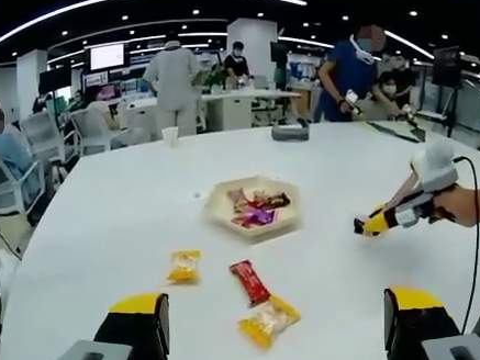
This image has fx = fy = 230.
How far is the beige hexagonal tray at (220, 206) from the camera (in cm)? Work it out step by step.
Real size ≈ 20.0 cm
Edges: (205, 207), (299, 207)
Size in the image = 299 − 205 = 94 px
Distance = focal length × real size / size in the image = 230 × 20.0 / 94 = 48.9 cm
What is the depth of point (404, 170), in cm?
76.2
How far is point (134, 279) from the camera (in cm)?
31.3
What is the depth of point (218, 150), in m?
0.864
